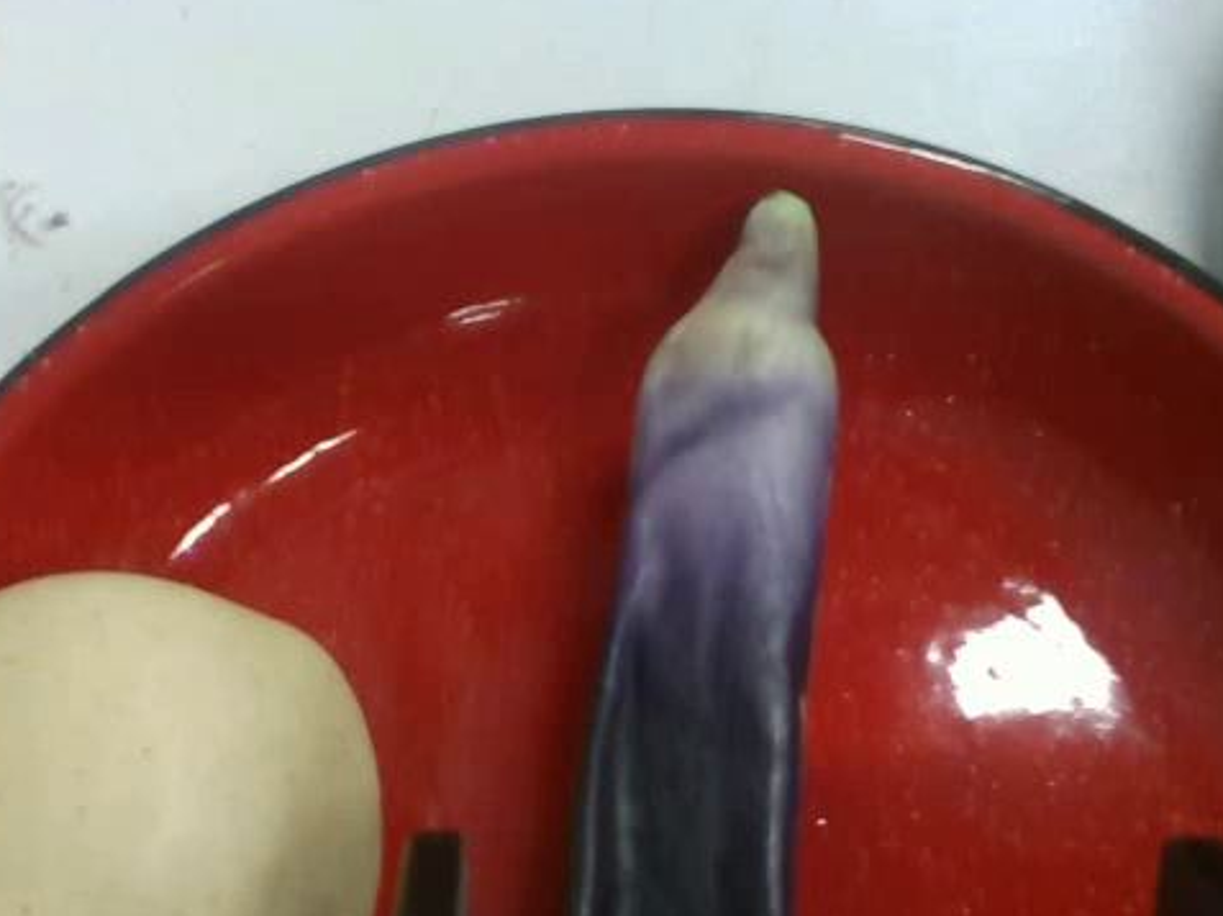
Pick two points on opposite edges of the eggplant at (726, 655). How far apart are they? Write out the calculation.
Physical size ≈ 2.8 cm
Edges: (607, 649), (809, 660)
Size in pixels = √((809 − 607)² + (660 − 649)²) = 202 px
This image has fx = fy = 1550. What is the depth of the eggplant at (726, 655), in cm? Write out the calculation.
Depth = focal length × physical size / size in pixels = 1550 × 2.8 / 202 = 21.5 cm
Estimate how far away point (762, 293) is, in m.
0.226
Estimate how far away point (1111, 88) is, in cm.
27.2
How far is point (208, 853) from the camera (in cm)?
17.8
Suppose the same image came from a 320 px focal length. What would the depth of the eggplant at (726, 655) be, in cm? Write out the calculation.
Depth = focal length × physical size / size in pixels = 320 × 2.8 / 202 = 4.4 cm
